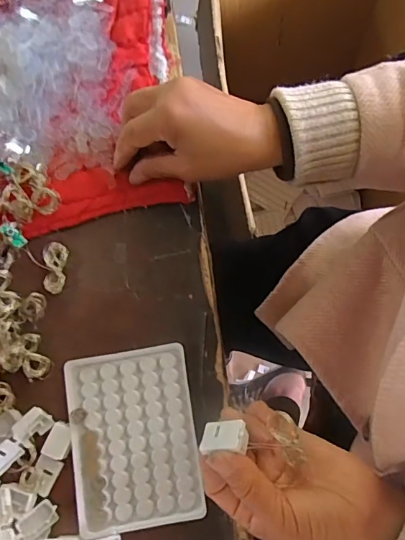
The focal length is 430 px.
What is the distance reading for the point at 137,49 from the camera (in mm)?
408

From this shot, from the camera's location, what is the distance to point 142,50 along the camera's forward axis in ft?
1.336

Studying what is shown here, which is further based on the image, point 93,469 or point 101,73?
point 101,73

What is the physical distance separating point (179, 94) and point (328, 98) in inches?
4.35

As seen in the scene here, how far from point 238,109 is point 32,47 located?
0.202 meters

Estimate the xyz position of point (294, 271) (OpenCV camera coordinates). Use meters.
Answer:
(0.100, 0.002, 0.458)

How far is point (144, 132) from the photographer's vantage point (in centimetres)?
33.3

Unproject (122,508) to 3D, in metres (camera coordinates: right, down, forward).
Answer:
(-0.059, 0.180, 0.332)

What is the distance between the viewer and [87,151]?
0.394 meters

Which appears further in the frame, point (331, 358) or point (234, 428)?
point (331, 358)

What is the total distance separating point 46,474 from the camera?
346mm

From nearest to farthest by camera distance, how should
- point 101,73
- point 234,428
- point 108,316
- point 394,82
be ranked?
1. point 234,428
2. point 394,82
3. point 108,316
4. point 101,73

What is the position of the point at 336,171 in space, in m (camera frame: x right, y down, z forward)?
(0.110, -0.079, 0.346)

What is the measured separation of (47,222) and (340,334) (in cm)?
27.2

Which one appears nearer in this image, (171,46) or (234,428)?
(234,428)

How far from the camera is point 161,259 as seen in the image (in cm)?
37.6

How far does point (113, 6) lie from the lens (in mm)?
417

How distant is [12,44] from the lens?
40.2cm

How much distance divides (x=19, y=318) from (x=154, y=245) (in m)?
0.121

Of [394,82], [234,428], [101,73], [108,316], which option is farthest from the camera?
[101,73]

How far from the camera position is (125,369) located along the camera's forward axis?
0.353m

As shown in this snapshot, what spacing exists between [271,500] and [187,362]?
131 millimetres

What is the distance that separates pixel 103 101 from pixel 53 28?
83mm
